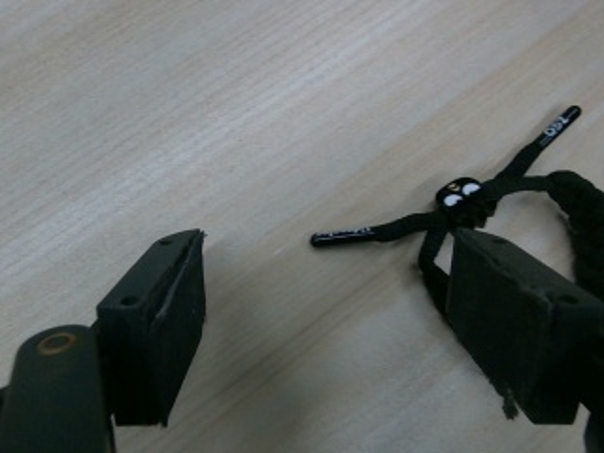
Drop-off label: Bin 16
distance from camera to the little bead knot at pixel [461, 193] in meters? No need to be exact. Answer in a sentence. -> It's about 0.12 metres away.
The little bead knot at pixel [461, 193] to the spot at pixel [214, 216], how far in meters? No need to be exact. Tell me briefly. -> Looks like 0.07 metres.
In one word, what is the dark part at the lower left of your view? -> Gripper
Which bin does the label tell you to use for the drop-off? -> Bin 16
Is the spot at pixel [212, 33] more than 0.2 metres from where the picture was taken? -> nope
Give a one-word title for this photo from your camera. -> Cord
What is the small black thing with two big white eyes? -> a penguin-like charm
